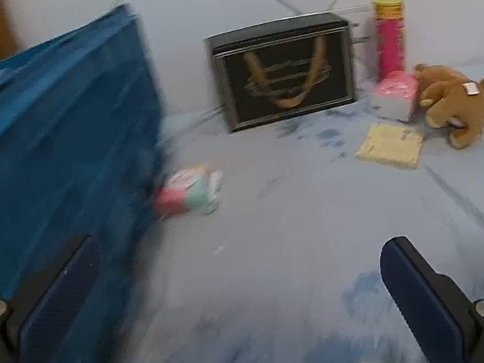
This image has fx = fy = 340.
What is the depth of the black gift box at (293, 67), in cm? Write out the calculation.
Actual size ≈ 28.7 cm
Opposite edges: (214, 86), (353, 53)
Size in pixels = √((353 − 214)² + (86 − 53)²) = 143 px
Depth = focal length × actual size / size in pixels = 340 × 28.7 / 143 = 68.2 cm
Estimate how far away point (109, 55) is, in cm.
36.6
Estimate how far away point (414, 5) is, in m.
0.697
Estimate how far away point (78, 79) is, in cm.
28.8
